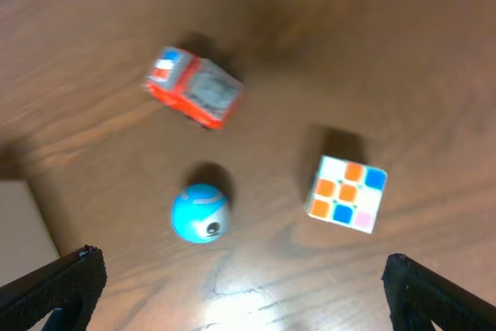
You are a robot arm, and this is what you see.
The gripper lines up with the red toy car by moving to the left.
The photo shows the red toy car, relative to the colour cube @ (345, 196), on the left.
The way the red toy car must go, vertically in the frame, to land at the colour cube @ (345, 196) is down.
